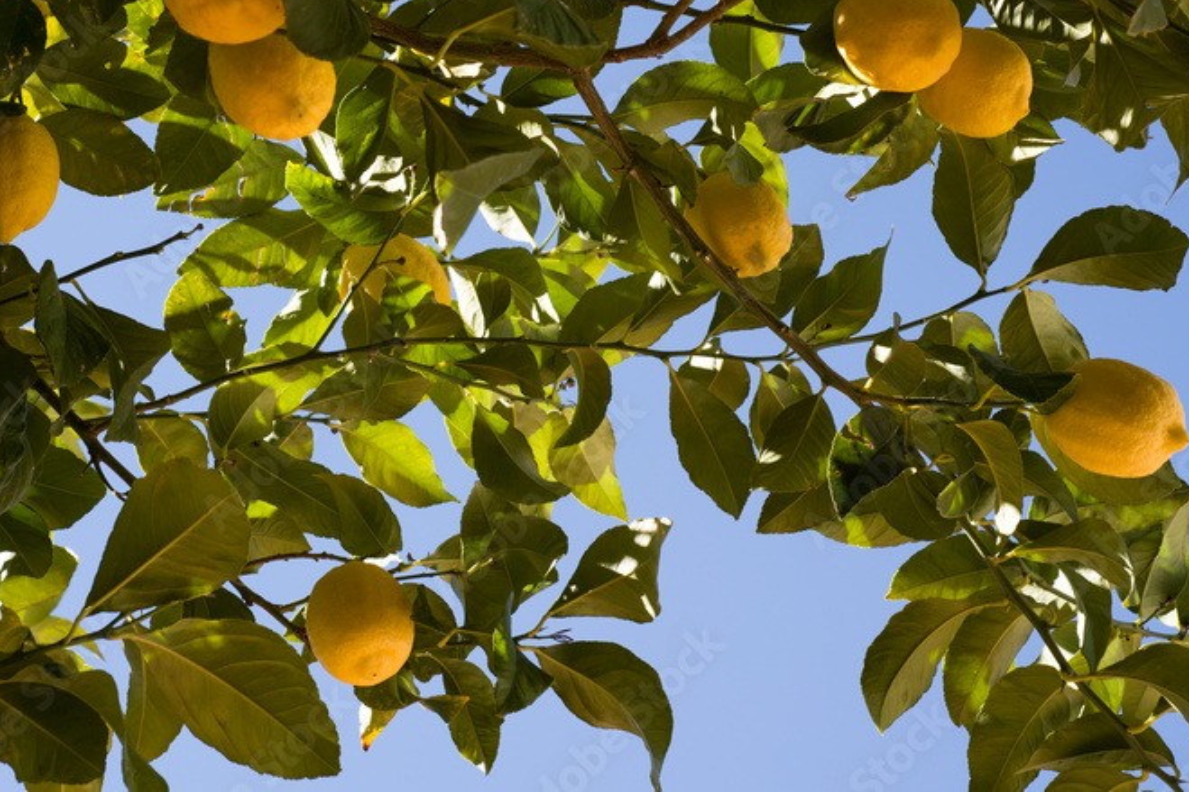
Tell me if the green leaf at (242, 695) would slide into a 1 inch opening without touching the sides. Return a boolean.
false

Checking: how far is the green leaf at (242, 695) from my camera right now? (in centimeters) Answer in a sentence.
The z-distance from the camera to the green leaf at (242, 695) is 83.5 centimeters.

